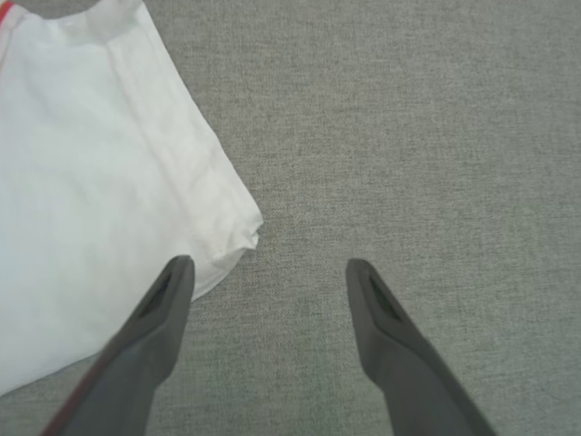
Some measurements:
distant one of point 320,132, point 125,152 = point 320,132
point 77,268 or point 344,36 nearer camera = point 77,268
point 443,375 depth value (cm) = 7.1
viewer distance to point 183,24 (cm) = 15.8
